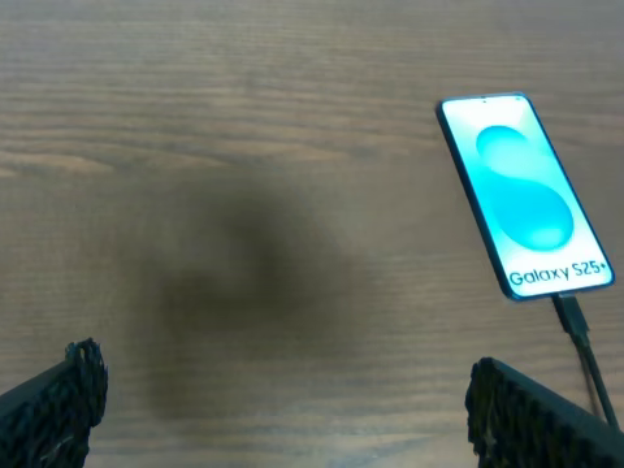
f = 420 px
What's the left-right separation from the fingertips to the phone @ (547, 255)? Answer: Right 0.171 m
How far forward until the jaws are level with the phone? Answer: Approx. 0.170 m
